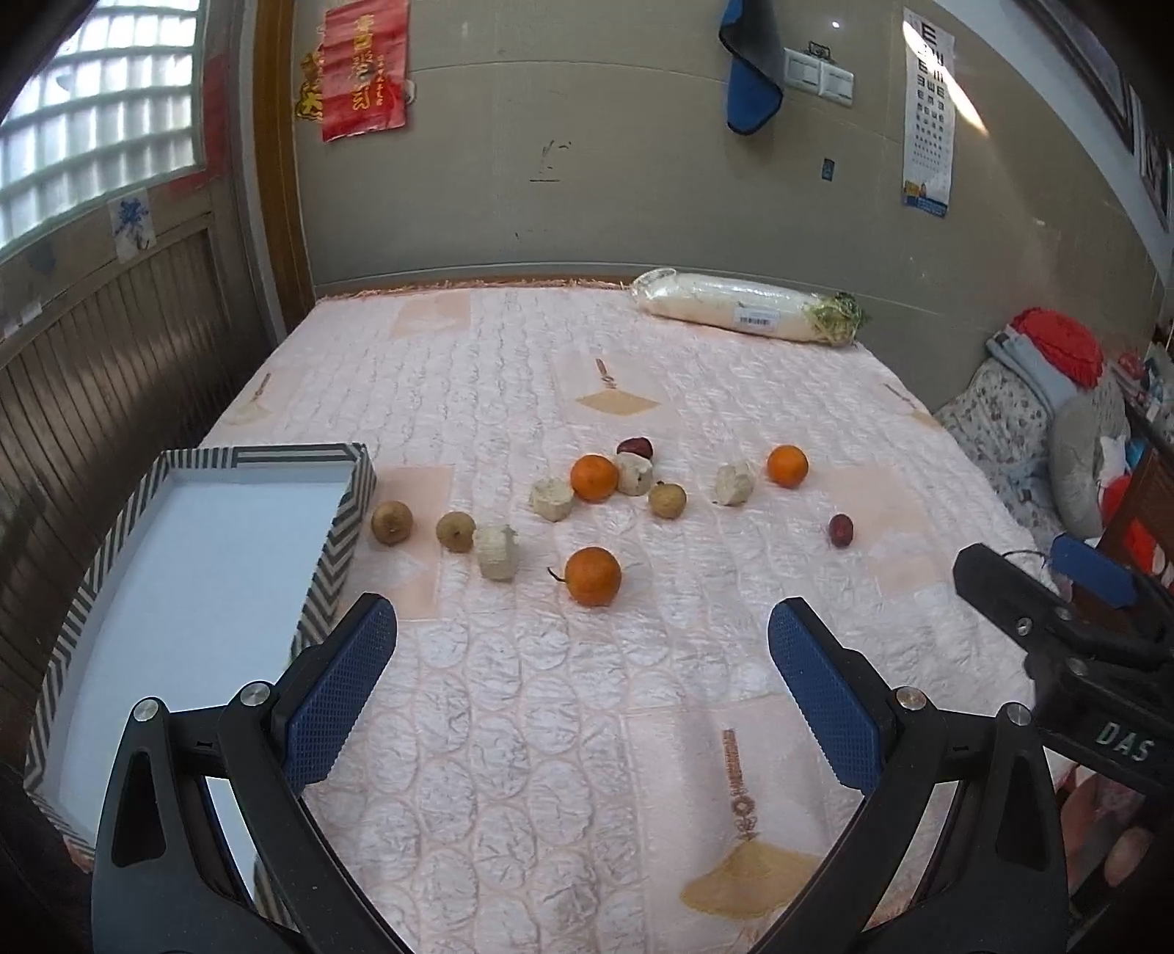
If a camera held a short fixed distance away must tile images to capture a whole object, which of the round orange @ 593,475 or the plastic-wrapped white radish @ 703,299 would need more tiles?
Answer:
the plastic-wrapped white radish
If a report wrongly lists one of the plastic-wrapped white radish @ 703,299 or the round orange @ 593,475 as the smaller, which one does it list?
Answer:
the plastic-wrapped white radish
